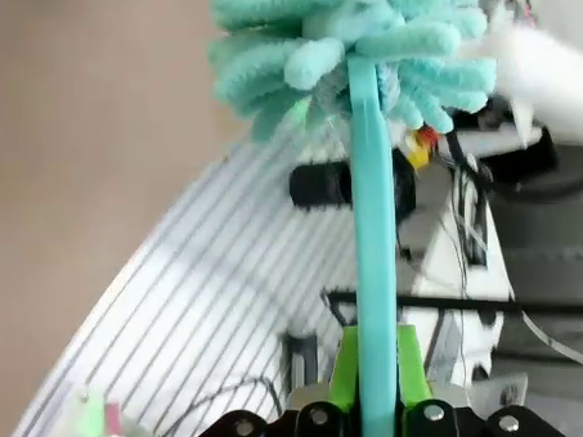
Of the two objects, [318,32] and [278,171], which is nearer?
[318,32]

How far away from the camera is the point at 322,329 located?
81.3 cm

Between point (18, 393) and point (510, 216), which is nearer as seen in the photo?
point (18, 393)

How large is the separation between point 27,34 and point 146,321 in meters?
0.366

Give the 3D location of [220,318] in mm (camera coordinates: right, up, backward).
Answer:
(-101, -139, -641)

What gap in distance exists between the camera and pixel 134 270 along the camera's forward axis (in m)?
0.544

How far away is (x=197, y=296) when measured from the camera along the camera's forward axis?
0.614m

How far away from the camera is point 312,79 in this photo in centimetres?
10.7

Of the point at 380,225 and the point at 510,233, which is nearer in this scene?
the point at 380,225

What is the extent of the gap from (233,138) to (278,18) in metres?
0.365

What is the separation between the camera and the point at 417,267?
936 millimetres

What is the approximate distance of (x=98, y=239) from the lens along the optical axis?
14.19 inches

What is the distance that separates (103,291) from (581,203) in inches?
140.03

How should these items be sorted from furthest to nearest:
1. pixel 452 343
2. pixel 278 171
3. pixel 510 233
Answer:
pixel 510 233 → pixel 452 343 → pixel 278 171

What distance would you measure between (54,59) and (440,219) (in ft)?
2.865

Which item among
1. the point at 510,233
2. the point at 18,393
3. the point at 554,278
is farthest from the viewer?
the point at 510,233

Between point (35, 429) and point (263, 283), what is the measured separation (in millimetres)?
397

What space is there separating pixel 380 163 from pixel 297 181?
653 mm

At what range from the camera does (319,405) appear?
10.5 cm

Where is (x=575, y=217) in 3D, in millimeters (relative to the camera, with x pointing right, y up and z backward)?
(2081, 16, -2986)

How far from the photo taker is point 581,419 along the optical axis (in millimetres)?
2128

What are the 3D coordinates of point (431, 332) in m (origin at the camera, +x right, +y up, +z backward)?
(0.290, -0.238, -0.922)

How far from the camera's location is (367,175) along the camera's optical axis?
0.348ft
